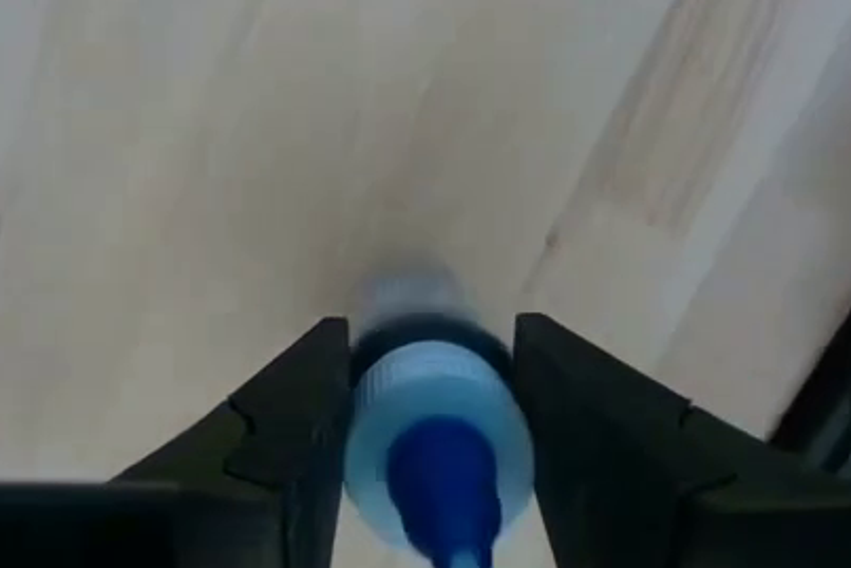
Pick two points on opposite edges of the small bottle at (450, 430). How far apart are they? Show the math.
Physical size ≈ 2.3 cm
Endpoints: (354, 423), (529, 437)
Size in pixels = √((529 - 354)² + (437 - 423)²) = 176 px
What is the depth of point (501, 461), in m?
0.089
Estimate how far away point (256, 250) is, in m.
0.182
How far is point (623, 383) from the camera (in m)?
0.078
